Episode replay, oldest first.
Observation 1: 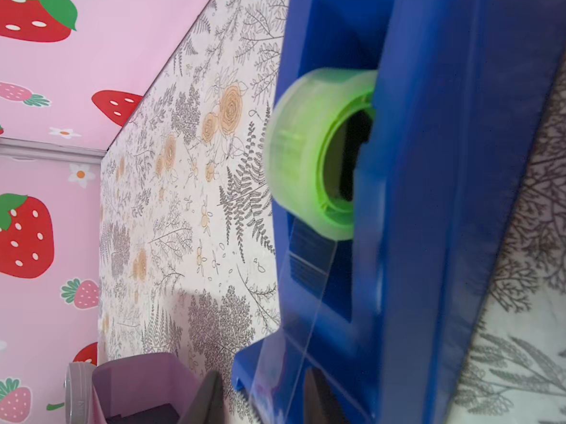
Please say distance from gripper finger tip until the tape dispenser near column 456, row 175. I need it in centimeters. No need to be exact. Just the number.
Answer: 8
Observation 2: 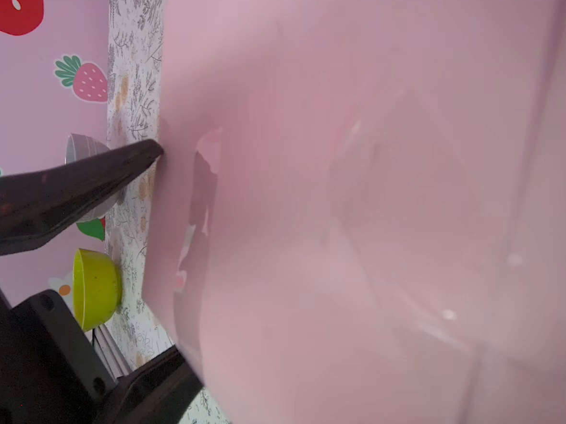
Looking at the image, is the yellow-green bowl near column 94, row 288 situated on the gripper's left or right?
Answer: left
